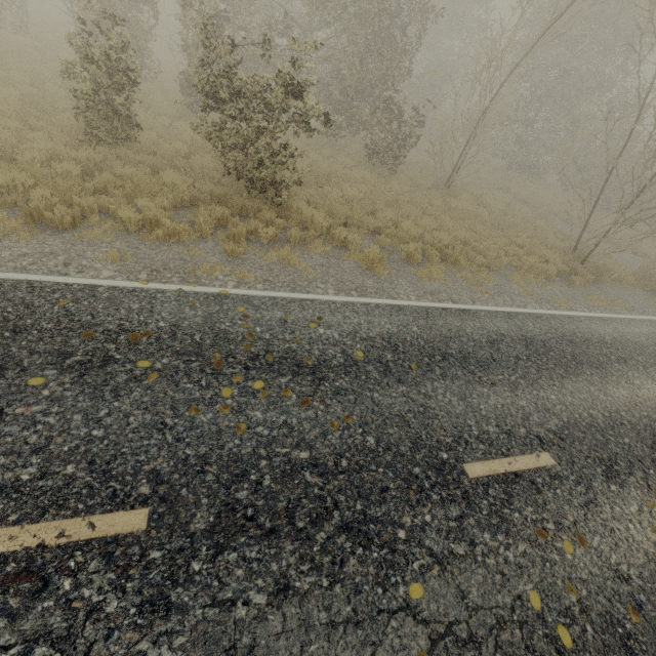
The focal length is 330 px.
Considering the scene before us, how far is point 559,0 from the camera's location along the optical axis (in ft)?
30.8

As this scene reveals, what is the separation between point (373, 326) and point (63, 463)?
457 cm

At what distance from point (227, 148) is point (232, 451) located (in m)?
7.54

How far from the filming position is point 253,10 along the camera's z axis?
15.6 meters

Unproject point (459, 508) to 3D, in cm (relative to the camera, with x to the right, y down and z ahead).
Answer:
(147, 202, 366)

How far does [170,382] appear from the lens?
3941 millimetres

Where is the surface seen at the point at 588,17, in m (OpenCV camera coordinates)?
(13.91, -16.53, 17.48)

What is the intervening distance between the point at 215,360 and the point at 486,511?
375cm

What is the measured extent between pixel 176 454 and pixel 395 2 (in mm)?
18076

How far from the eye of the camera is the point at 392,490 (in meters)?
3.61

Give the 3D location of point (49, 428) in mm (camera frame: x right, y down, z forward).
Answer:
(-2714, 985, 3199)

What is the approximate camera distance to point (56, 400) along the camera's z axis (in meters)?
3.43

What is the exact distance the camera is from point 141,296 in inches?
199

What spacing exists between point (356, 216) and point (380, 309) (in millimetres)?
4502

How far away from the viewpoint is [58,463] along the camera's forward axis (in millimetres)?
2992

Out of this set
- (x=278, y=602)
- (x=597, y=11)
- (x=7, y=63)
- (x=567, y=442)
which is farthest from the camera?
(x=597, y=11)

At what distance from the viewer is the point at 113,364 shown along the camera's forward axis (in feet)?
12.9

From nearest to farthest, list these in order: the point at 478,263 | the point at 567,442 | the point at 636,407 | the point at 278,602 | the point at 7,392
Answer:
the point at 278,602 < the point at 7,392 < the point at 567,442 < the point at 636,407 < the point at 478,263

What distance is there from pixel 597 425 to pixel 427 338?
2985 millimetres

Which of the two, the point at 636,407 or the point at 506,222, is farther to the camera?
the point at 506,222

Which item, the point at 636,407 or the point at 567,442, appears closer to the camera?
the point at 567,442

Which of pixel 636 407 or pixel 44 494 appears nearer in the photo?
pixel 44 494

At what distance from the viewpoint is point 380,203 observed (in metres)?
10.9
